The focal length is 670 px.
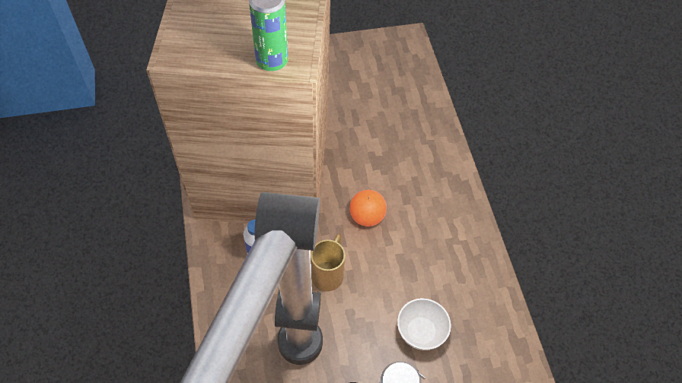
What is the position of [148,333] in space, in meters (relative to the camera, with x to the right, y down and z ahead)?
(-0.585, 0.430, 2.036)

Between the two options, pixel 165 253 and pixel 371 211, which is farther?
pixel 165 253

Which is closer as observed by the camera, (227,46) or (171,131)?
(227,46)

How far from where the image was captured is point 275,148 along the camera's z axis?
1238 mm

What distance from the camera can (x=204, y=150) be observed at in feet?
4.14

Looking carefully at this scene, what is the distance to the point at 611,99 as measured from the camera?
2580 millimetres

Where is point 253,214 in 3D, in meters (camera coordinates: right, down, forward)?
(-0.191, 0.050, 1.456)

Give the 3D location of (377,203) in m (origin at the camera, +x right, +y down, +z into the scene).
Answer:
(0.080, 0.025, 1.447)

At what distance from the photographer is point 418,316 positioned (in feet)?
4.53

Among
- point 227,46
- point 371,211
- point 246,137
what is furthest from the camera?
point 371,211

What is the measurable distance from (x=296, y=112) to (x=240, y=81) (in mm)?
113

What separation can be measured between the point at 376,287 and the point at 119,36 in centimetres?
178.3

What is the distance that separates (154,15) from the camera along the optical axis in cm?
274.2

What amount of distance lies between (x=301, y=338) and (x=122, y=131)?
1.47 m

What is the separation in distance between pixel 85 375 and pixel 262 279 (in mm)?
1394

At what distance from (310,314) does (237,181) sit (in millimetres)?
333

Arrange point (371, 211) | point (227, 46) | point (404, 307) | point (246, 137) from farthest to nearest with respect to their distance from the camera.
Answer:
point (371, 211)
point (404, 307)
point (246, 137)
point (227, 46)

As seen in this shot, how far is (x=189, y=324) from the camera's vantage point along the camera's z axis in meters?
2.05

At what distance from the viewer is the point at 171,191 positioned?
230.4cm

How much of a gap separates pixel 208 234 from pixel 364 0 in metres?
1.67

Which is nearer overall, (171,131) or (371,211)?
(171,131)

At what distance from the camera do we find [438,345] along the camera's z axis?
131.0 cm

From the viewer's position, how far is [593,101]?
8.435 ft
